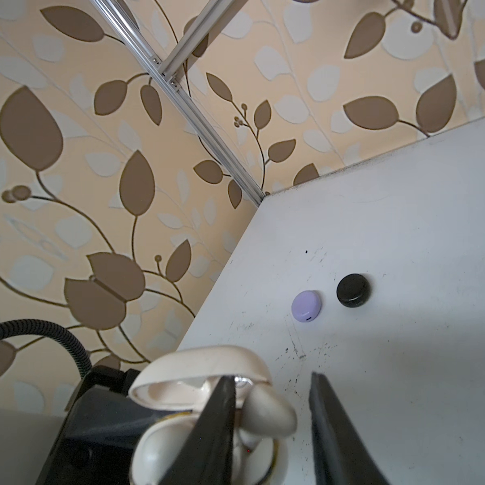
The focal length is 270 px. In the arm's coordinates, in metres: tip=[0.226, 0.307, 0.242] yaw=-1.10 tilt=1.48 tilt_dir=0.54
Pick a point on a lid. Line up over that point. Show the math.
Lid: at (175, 384)
Going straight down, the gripper lands at: (269, 390)
Error right in the picture ≈ -0.031 m
Error up in the picture ≈ 0.005 m
Picture right, in the arm's axes = (cos(yaw), sin(yaw)) = (cos(-1.10), sin(-1.10)) = (0.454, -0.891)
Picture up, in the arm's axes = (-sin(yaw), cos(yaw)) = (0.891, 0.454)
Move = error right × picture right + error up × picture up = -0.031 × (0.454, -0.891) + 0.005 × (0.891, 0.454) = (-0.010, 0.030) m
Target = tip + move = (0.226, 0.307) + (-0.010, 0.030) = (0.216, 0.337) m
Distance to move = √((-0.010)² + 0.030²) = 0.032 m
Lined up already (within 0.02 m)? 0.032 ≥ 0.02, so no
